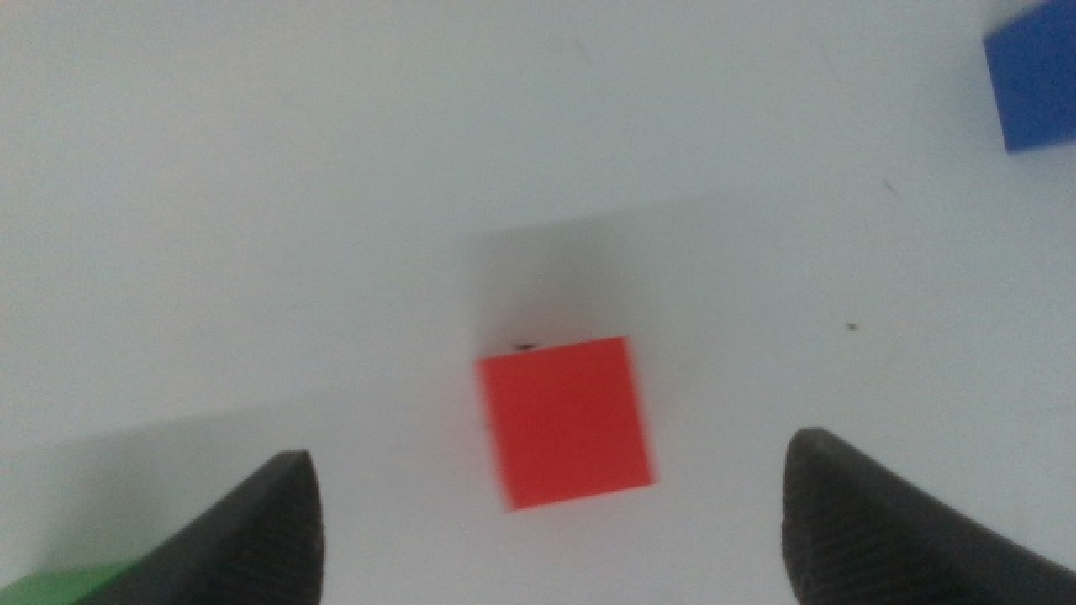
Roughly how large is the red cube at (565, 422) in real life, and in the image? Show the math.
Actual size ≈ 4.8 cm
Opposite edges: (552, 349), (579, 496)
Size in pixels = √((579 − 552)² + (496 − 349)²) = 149 px
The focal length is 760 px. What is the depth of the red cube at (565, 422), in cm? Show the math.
Depth = focal length × actual size / size in pixels = 760 × 4.8 / 149 = 24.5 cm
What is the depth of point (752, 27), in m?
0.306
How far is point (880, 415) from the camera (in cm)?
30.1
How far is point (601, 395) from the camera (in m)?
0.248
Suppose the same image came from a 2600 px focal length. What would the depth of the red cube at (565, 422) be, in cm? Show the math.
Depth = focal length × actual size / size in pixels = 2600 × 4.8 / 149 = 83.8 cm
